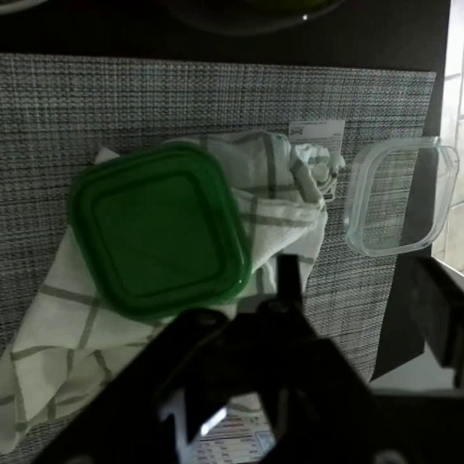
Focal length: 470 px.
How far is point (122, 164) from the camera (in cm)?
22.5
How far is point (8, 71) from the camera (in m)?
0.228
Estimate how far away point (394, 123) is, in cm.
35.1
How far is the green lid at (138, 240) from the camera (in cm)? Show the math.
Real size ≈ 7.9 cm
Endpoints: (84, 259), (237, 207)
Size in the image = √((237 - 84)² + (259 - 207)²) = 162 px
Depth = focal length · real size / size in the image = 470 · 7.9 / 162 = 22.9 cm
